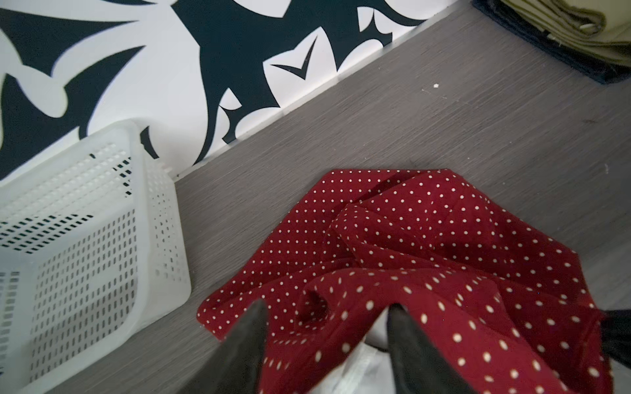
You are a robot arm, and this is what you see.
Which of these is nearer to the robot's fingertips: the red cloth at <386, 237> or the white perforated basket at <95, 268>? Answer in a sentence.
Of the red cloth at <386, 237> and the white perforated basket at <95, 268>, the one closer to the gripper's fingertips is the red cloth.

